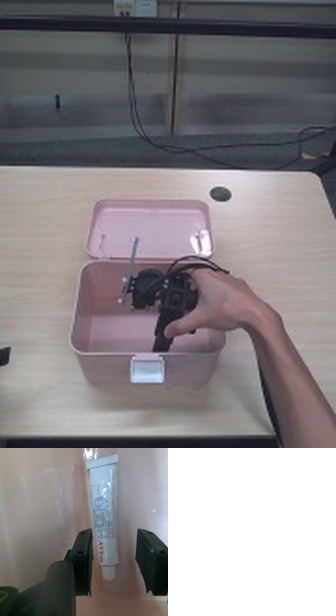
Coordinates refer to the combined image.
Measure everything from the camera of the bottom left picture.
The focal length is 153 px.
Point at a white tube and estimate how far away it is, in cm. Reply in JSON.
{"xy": [105, 518], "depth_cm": 15.6}
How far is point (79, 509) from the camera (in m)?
0.179
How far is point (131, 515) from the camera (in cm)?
16.6
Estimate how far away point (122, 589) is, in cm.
18.5
